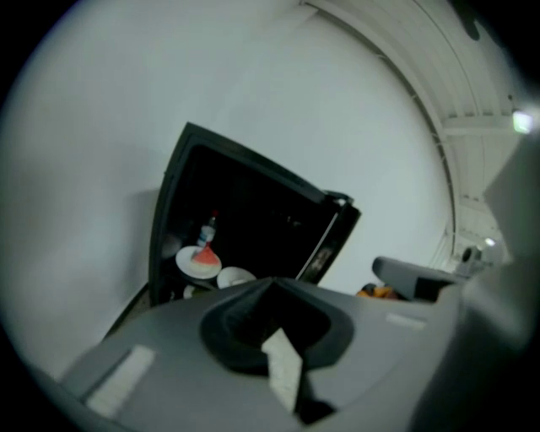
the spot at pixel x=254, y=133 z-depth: 22.3 inches
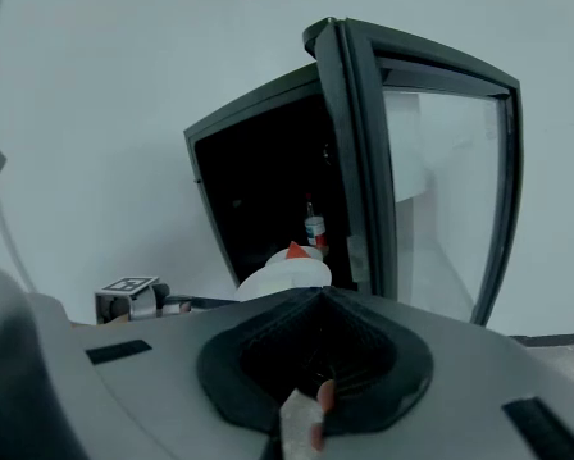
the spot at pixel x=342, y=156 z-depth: 5.1 inches
